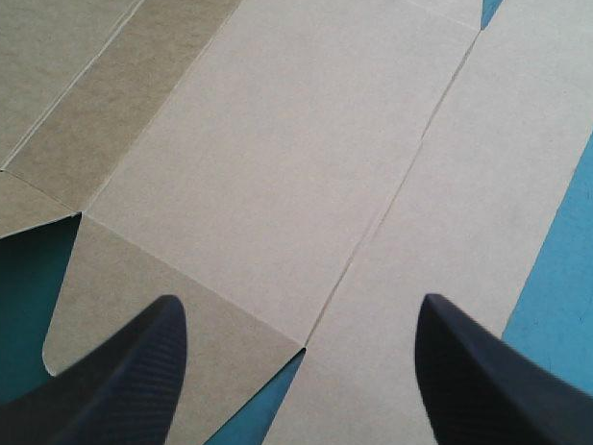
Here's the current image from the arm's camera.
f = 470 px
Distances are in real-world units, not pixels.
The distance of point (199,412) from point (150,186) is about 160 mm.
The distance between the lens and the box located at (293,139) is 353 mm.
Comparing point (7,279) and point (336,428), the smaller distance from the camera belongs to point (336,428).
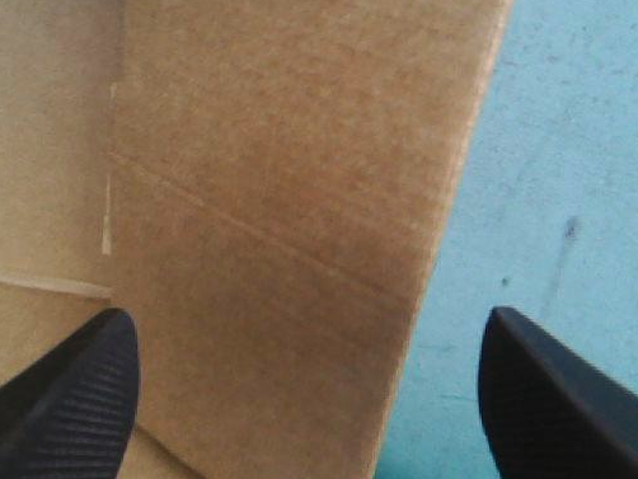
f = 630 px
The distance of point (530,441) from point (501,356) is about 15 mm.
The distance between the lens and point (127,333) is 115 mm.
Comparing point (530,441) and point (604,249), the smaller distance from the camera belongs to point (530,441).
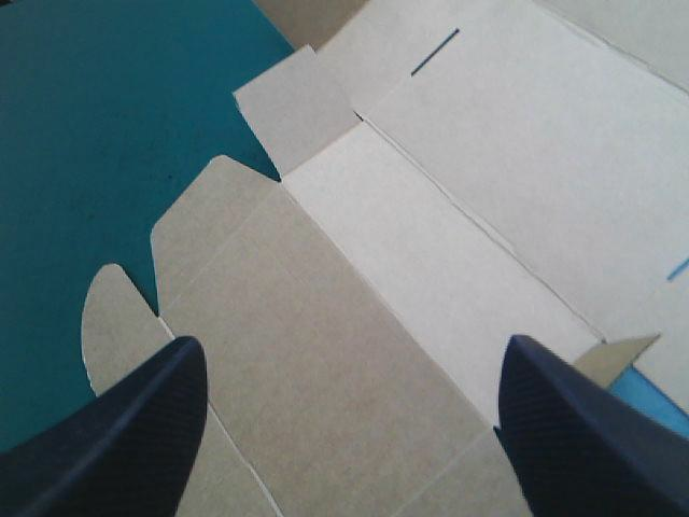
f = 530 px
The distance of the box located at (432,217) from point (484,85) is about 129 mm.
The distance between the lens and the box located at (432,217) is 451 mm.
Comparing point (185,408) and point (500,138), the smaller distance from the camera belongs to point (185,408).
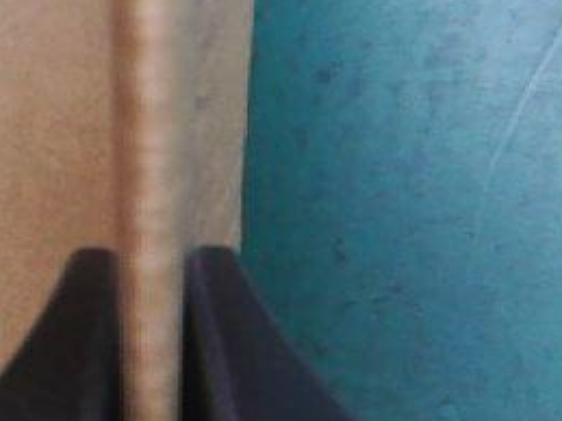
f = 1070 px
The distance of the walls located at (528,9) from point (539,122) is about 24 mm.
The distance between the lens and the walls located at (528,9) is 238 mm.
